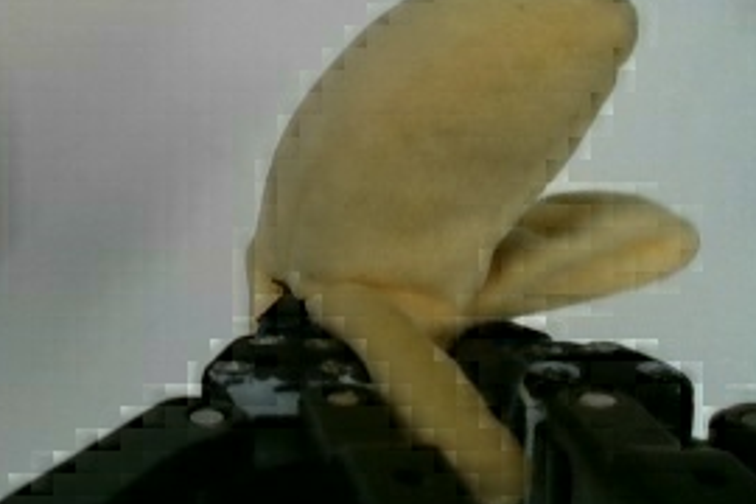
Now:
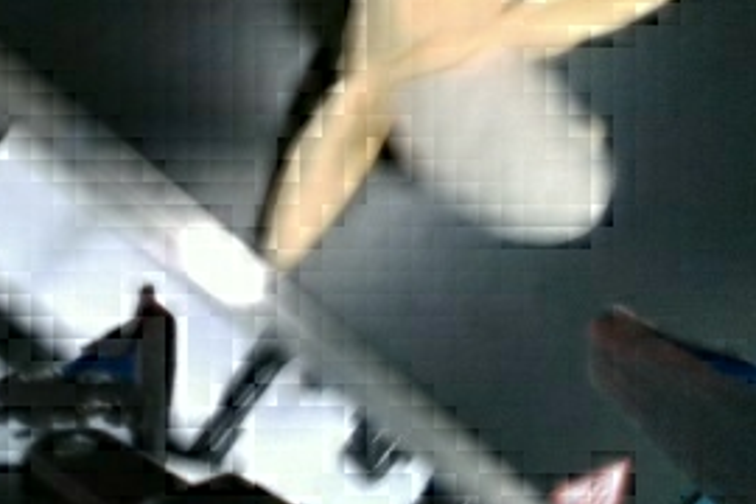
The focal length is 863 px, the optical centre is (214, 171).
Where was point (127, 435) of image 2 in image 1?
on the gripper
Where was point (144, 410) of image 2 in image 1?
on the gripper
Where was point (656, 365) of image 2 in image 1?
on the gripper
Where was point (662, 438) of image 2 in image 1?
on the gripper
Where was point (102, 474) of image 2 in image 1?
on the gripper
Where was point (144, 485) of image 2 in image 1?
on the gripper
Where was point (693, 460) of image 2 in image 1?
on the gripper
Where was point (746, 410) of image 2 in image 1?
on the gripper
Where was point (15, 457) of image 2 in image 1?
on the gripper
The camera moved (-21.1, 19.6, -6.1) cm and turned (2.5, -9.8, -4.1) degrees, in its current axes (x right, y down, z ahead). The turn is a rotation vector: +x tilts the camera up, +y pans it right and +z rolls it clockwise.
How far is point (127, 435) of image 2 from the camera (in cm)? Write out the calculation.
Same point in image 1: it moves with the camera, so can't triangulate
Depth by eye ≈ 10.8 cm
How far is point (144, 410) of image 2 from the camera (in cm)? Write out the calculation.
Same point in image 1: it moves with the camera, so can't triangulate
Depth by eye ≈ 11.3 cm
